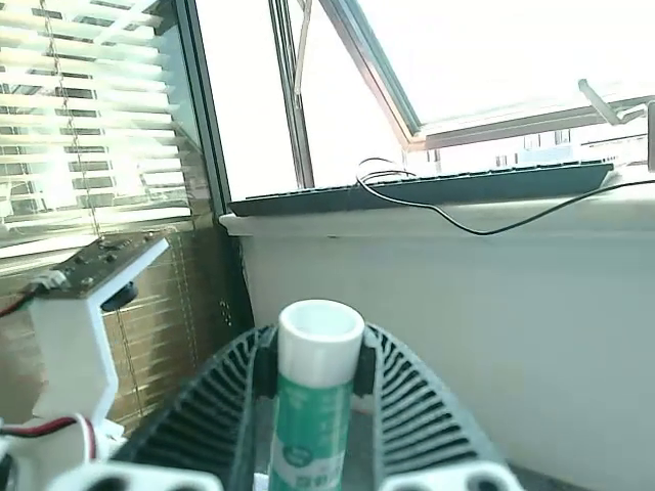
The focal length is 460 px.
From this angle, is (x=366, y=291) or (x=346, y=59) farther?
(x=346, y=59)

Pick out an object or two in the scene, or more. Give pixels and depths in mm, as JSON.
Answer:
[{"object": "glue stick", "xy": [312, 410], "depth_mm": 114}]

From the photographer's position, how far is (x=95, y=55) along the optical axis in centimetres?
54.1

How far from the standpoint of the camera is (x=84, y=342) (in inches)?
5.44

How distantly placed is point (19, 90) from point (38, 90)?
1.7 centimetres

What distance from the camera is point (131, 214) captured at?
1.900 feet

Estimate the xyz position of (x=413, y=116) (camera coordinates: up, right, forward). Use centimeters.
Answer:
(23.9, 13.6, 85.0)

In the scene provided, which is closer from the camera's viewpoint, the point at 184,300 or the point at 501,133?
the point at 184,300

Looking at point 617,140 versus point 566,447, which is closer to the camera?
point 566,447

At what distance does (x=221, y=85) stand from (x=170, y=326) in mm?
332

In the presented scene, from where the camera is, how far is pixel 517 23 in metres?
0.659

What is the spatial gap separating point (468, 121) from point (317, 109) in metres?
0.266

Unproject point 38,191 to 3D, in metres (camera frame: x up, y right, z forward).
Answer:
(0.059, -0.328, 0.503)

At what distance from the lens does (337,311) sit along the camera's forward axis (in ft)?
0.400

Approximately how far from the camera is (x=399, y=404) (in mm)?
94

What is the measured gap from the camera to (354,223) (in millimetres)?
467

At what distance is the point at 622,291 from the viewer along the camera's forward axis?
34.7cm

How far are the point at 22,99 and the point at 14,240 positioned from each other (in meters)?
0.150
